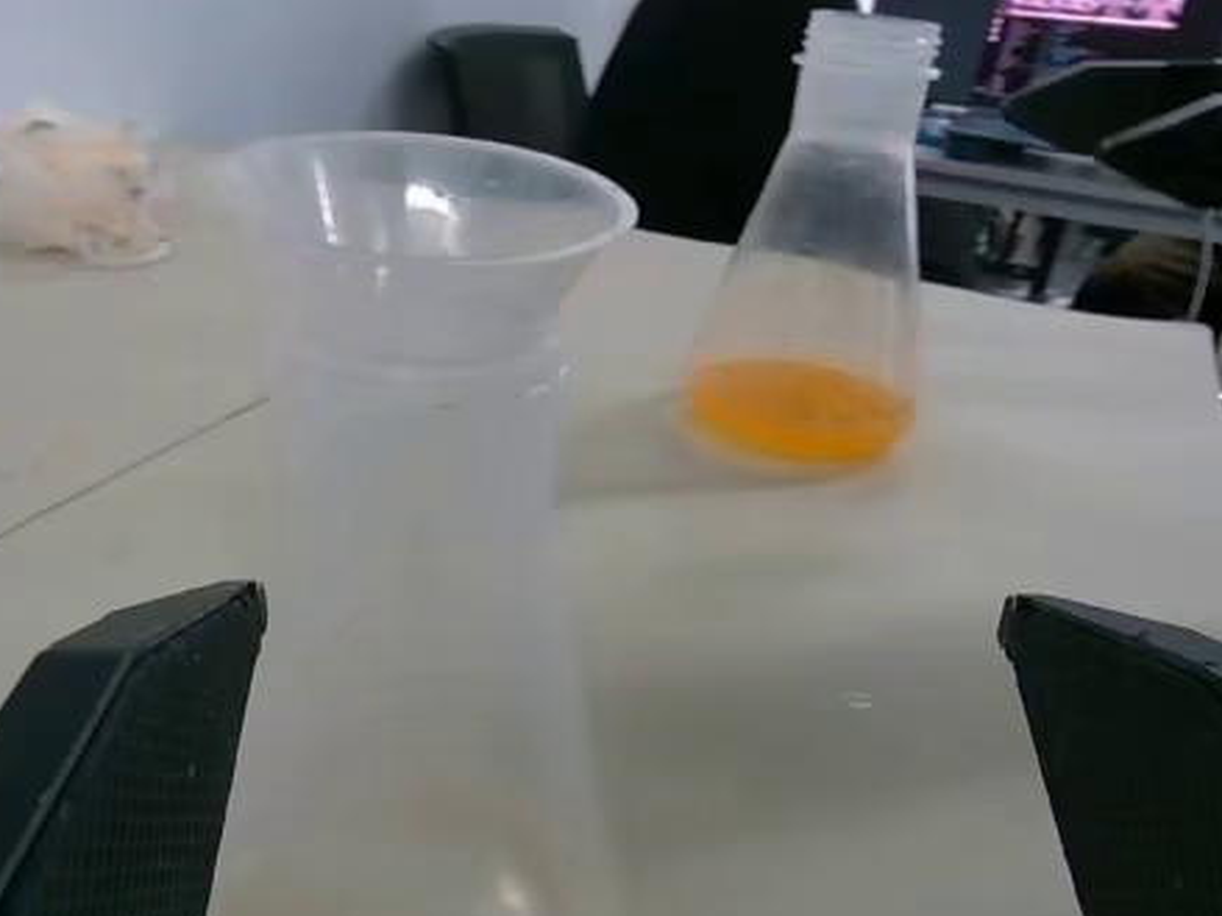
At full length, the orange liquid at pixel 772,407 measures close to 0.090 meters.
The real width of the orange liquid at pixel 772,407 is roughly 0.041 meters.
